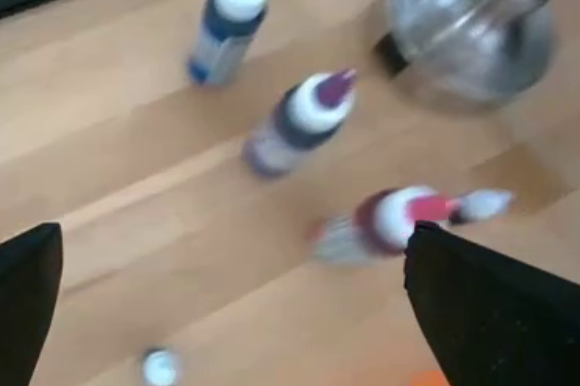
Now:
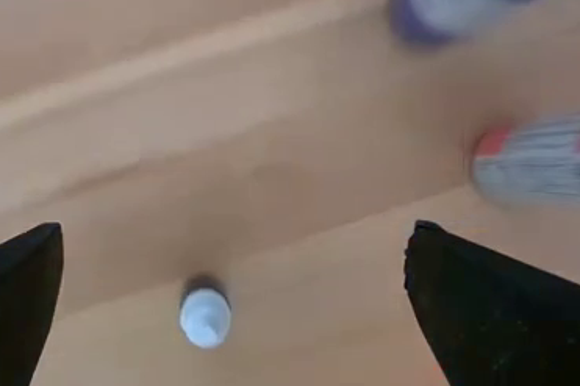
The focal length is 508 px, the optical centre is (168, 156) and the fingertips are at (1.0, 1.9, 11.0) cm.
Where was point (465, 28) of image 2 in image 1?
[287, 166]
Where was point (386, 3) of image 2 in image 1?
[241, 155]
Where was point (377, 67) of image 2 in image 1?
[244, 193]
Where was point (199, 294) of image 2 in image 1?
[155, 354]
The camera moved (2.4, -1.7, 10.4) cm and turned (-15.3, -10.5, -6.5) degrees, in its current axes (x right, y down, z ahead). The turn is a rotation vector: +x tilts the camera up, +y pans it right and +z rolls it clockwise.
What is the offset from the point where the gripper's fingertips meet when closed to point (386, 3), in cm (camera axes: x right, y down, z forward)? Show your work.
Same point in image 1: (241, 155)
Lens distortion: small
Without the rotation = (241, 155) rotated by (15.3, 10.5, 6.5) degrees = (352, 27)
Disparity in x = 352 − 386 = -34 px
Pixels from centre = 352 − 168 = 184 px
Depth = (focal length × move right − pixels from centre × move ahead) ÷ disparity = (508 × 2.4 − 184 × 10.4) ÷ (-34) = (1219.2 − 1913.6) ÷ (-34) = -694.4 ÷ (-34) = 20.4 cm
Right of the camera = (x − centre x) × depth ÷ focal length = (386 − 168) × 20.4 ÷ 508 = 8.8 cm
Down from the camera = (y − centre y) × depth ÷ focal length = (3 − 156) × 20.4 ÷ 508 = -6.1 cm
From the fingertips = (right, down, depth) − fingertips = (8.8, -6.1, 20.4) − (1.0, 1.9, 11.0) = (7.8, -8.0, 9.4) cm
Between the fingers? no
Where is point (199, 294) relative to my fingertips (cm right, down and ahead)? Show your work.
Same point in image 1: (155, 354)
Lens distortion: small
Without the rotation = (155, 354) rotated by (15.3, 10.5, 6.5) degrees = (233, 213)
Disparity in y = 213 − 294 = -81 px
Pixels from centre = 213 − 156 = 57 px
Depth = (focal length × move down − pixels from centre × move ahead) ÷ disparity = (508 × (-1.7) − 57 × 10.4) ÷ (-81) = (-863.6 − 592.8) ÷ (-81) = -1456.4 ÷ (-81) = 18.0 cm
Right of the camera = (x − centre x) × depth ÷ focal length = (199 − 168) × 18.0 ÷ 508 = 1.1 cm
Down from the camera = (y − centre y) × depth ÷ focal length = (294 − 156) × 18.0 ÷ 508 = 4.9 cm
From the fingertips = (right, down, depth) − fingertips = (1.1, 4.9, 18.0) − (1.0, 1.9, 11.0) = (0.1, 3.0, 7.0) cm
Between the fingers? no
